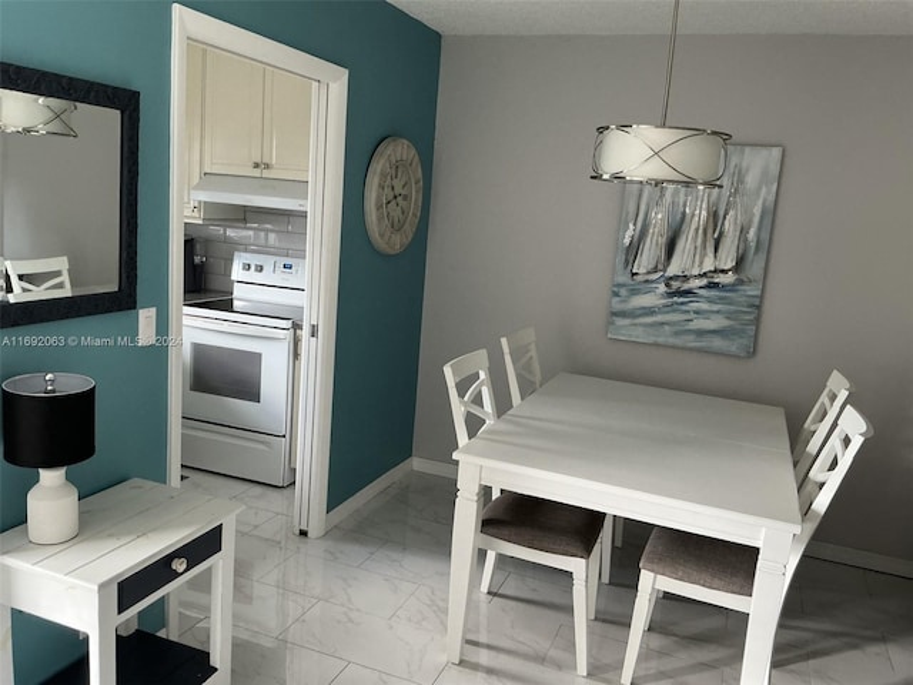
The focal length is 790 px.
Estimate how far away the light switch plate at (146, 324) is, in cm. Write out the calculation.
Endpoints: (146, 307), (146, 346)
Real size ≈ 11.1 cm
Size in pixels = 346 - 307 = 39 px
Distance = focal length × real size / size in pixels = 790 × 11.1 / 39 = 224.8 cm
